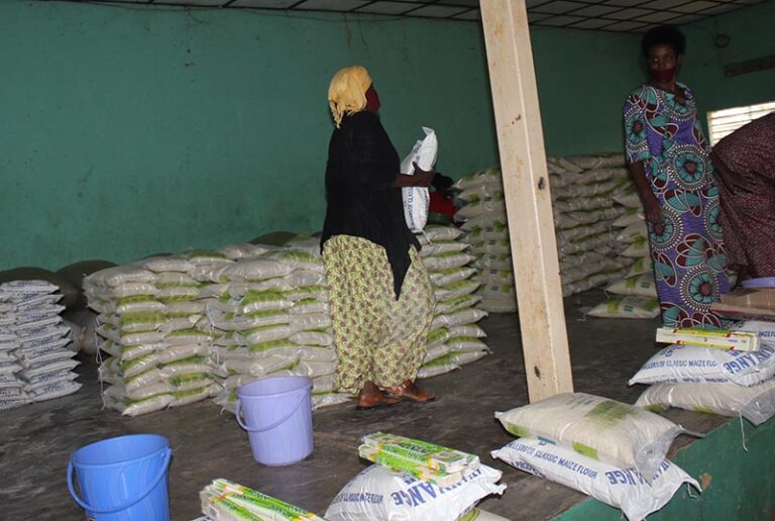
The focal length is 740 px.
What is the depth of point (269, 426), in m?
2.904
